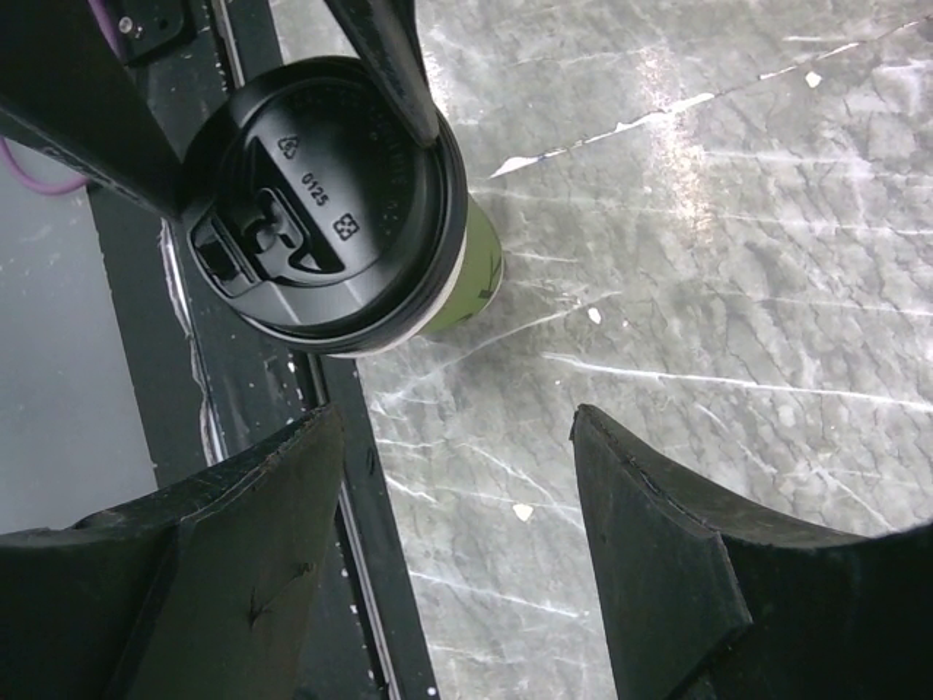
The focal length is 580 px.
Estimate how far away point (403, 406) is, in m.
0.315
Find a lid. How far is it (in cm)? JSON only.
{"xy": [325, 222], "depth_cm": 16.5}
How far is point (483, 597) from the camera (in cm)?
30.2
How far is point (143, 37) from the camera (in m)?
0.352
